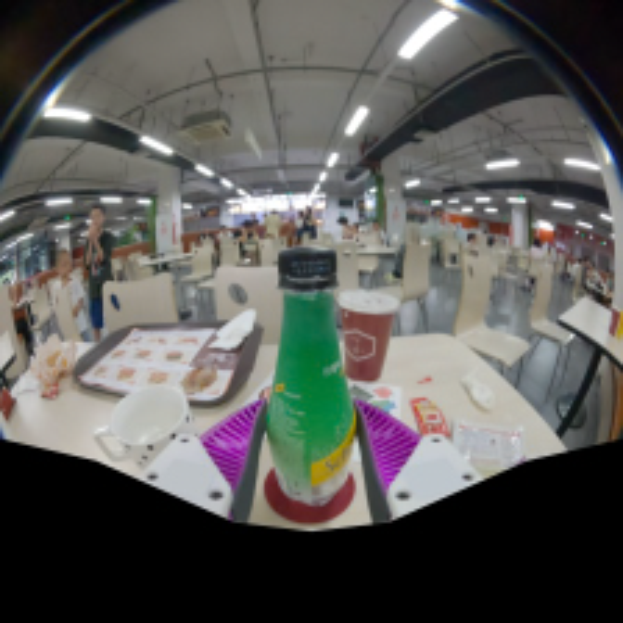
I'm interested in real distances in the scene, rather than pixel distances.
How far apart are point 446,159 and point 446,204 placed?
2.127m

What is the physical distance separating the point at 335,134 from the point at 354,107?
1.268 meters

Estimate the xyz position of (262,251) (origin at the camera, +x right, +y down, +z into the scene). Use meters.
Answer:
(-0.635, -0.739, 2.971)

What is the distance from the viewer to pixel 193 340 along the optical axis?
1.605 ft

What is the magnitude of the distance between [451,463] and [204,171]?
6141mm

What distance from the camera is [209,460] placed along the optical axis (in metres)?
0.073

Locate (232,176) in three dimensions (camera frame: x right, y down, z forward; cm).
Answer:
(-240.4, -397.3, 615.8)

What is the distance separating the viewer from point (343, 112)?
3316 millimetres

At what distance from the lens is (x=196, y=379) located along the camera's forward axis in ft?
1.187

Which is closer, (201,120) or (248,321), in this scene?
(248,321)

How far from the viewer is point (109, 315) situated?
1.976 feet

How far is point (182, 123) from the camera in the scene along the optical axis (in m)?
2.617

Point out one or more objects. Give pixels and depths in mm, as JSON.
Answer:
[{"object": "red cup", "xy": [365, 337], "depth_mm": 342}, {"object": "white cup", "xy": [143, 421], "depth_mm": 212}, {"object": "white worktop", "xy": [474, 376], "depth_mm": 360}, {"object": "green bottle", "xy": [310, 390], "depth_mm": 98}]

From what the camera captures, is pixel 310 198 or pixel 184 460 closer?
pixel 184 460

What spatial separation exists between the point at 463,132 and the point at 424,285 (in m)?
3.992

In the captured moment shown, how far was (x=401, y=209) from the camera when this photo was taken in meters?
5.863

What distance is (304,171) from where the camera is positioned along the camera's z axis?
20.849 ft

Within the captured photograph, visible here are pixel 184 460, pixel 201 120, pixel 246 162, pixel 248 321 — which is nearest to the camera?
pixel 184 460
